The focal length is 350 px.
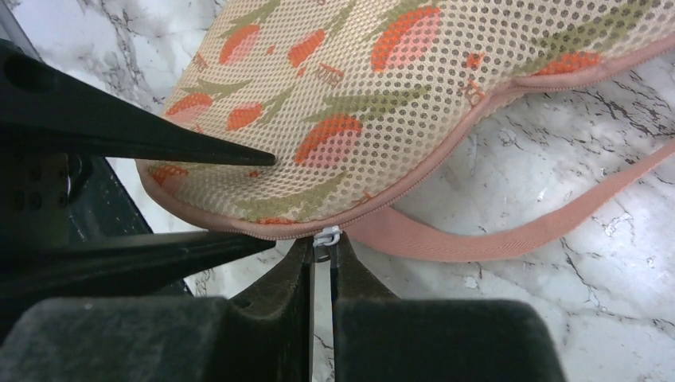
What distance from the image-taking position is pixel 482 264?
0.553 ft

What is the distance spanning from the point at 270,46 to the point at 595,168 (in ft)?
0.52

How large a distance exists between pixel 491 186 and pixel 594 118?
5.2cm

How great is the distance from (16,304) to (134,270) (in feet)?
0.08

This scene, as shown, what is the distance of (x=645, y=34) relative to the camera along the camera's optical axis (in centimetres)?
11.2

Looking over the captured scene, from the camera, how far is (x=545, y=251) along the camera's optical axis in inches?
6.20

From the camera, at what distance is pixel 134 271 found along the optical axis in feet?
0.31

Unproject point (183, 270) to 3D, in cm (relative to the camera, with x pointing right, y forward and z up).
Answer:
(-4.9, 10.7, -2.4)

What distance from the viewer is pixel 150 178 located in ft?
0.48

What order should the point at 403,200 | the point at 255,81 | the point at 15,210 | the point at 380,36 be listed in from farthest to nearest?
the point at 403,200, the point at 255,81, the point at 380,36, the point at 15,210

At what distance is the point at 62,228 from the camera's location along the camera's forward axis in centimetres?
12.8

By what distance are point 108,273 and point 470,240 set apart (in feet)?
0.49

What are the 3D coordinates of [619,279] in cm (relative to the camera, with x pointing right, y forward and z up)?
(11.9, 14.6, -3.7)

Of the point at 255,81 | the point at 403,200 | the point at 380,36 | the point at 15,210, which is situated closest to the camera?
the point at 15,210

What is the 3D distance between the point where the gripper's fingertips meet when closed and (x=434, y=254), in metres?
0.06

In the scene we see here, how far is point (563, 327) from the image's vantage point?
0.15m

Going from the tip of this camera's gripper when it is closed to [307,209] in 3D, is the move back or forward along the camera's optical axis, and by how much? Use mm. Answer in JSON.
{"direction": "back", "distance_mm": 27}

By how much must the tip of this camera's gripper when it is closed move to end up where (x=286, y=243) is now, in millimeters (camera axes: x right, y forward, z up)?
(-26, 67, -13)

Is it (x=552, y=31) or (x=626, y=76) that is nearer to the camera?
(x=552, y=31)

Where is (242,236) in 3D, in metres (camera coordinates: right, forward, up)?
(-0.036, 0.126, -0.016)

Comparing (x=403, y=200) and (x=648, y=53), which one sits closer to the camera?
(x=648, y=53)

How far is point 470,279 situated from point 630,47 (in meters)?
0.11

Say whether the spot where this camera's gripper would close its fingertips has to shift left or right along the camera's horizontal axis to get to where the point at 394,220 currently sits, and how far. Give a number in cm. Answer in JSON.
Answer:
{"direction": "right", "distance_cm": 3.5}

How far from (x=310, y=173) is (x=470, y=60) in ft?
0.23

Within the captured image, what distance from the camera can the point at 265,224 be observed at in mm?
124

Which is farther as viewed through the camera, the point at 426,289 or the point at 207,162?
the point at 426,289

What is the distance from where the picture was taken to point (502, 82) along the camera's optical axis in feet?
0.40
